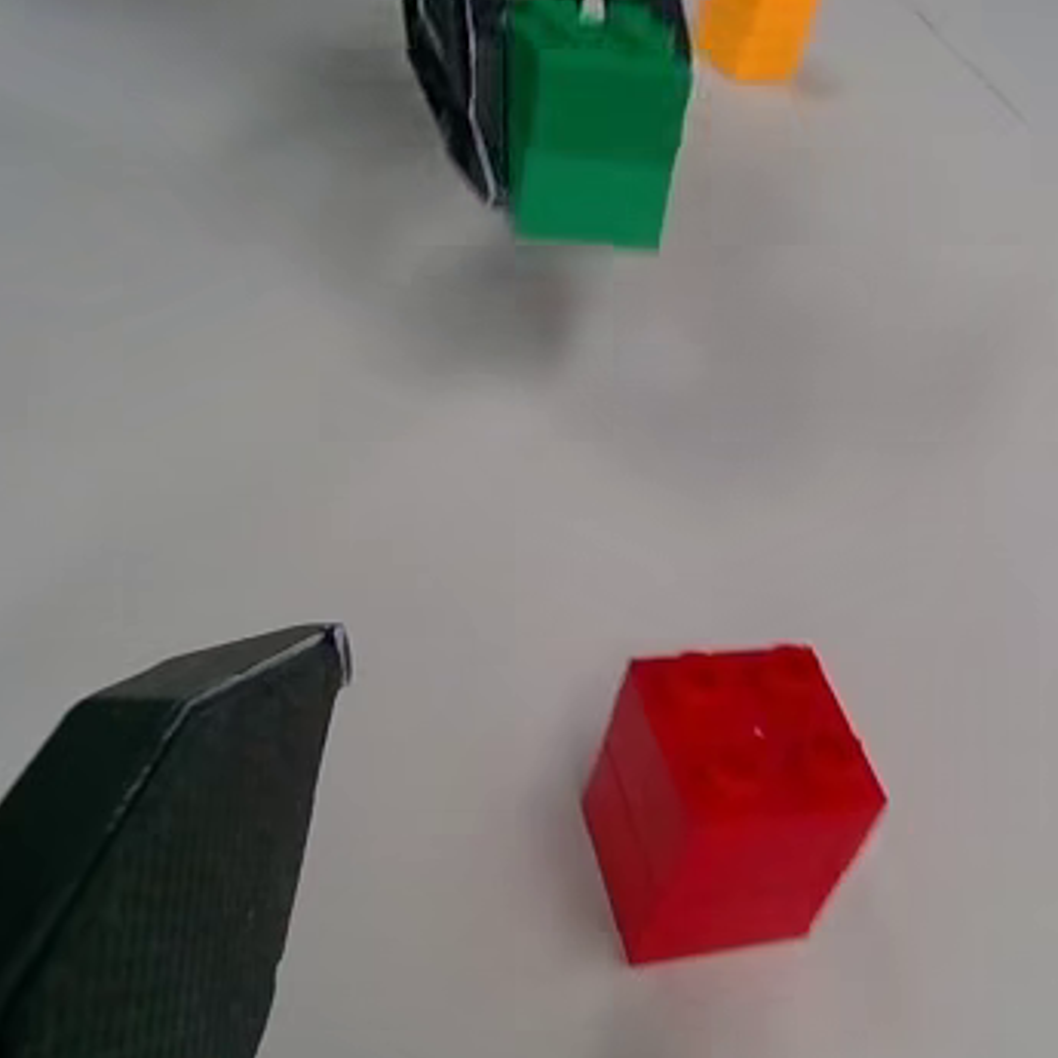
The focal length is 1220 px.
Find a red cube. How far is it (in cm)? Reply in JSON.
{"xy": [731, 795], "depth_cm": 16.5}
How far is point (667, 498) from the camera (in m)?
0.261
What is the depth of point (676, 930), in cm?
17.9
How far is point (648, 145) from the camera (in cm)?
23.6
